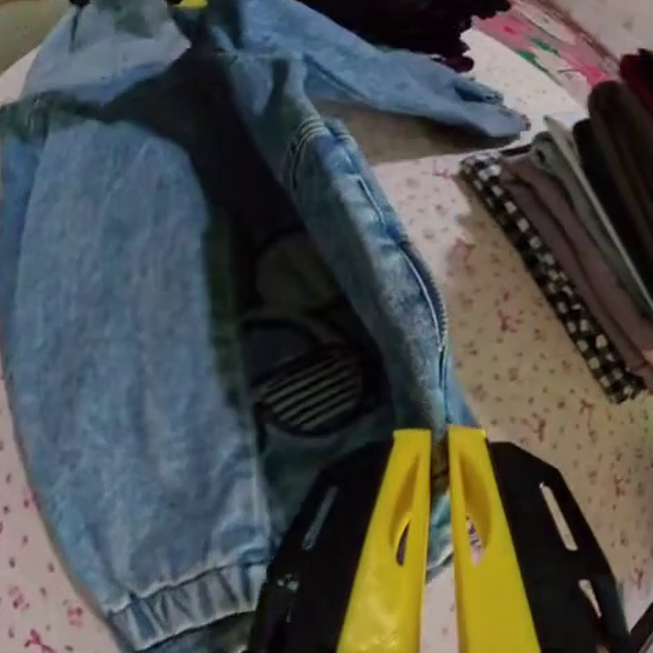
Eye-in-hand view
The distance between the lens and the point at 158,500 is 0.278 m.
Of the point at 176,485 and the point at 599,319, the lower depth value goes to the point at 176,485.
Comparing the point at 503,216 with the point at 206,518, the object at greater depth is the point at 503,216.
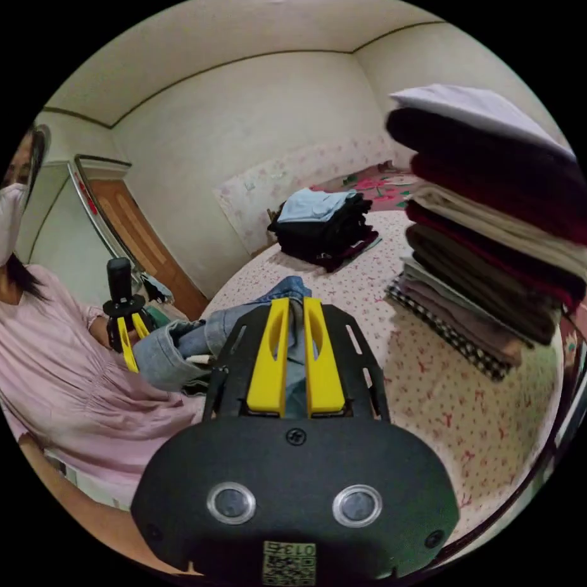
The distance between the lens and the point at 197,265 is 2.495 m.
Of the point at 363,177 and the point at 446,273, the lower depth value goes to the point at 446,273.
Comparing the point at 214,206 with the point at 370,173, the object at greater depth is the point at 370,173.
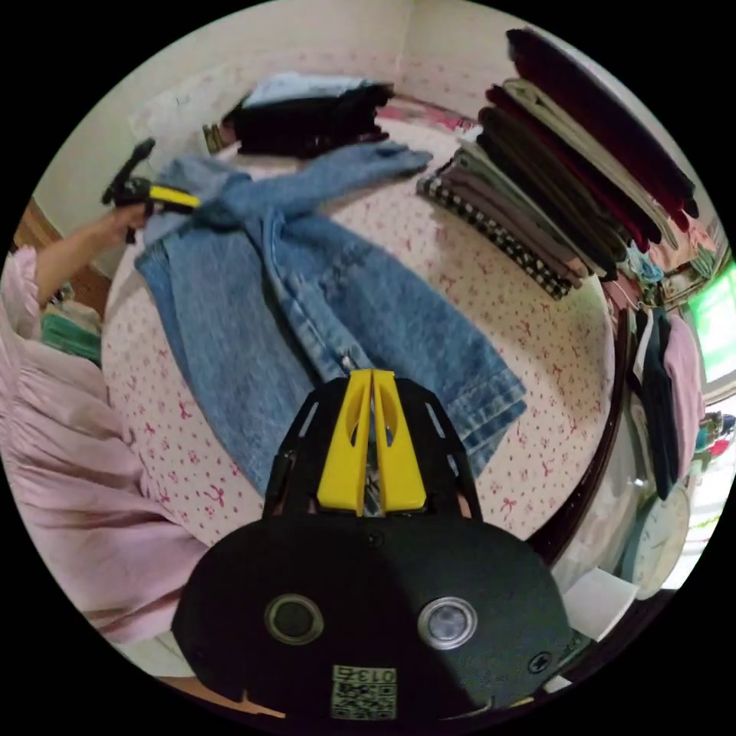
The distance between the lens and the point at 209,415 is 0.230 m.
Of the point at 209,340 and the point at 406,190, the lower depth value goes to the point at 209,340.
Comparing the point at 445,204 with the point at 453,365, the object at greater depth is the point at 445,204.
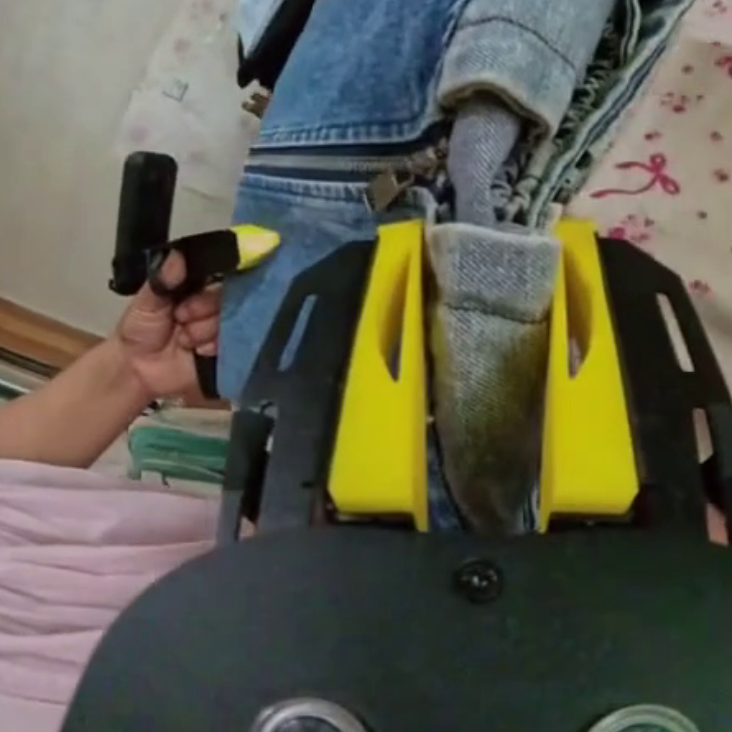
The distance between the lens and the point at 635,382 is 0.071 m.
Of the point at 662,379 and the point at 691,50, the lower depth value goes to the point at 662,379.
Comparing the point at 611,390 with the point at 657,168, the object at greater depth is the point at 657,168.
